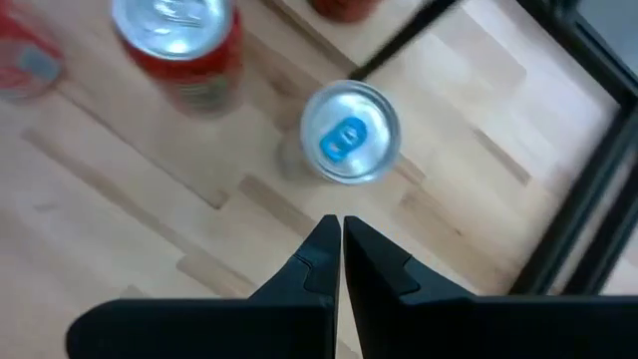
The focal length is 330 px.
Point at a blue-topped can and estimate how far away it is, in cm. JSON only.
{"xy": [346, 139], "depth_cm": 16.2}
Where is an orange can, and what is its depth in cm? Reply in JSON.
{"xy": [355, 14], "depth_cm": 23.6}
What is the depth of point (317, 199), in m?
0.29
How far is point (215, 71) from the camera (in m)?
0.18
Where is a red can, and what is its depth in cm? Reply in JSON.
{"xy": [180, 34], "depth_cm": 16.0}
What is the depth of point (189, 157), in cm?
27.4
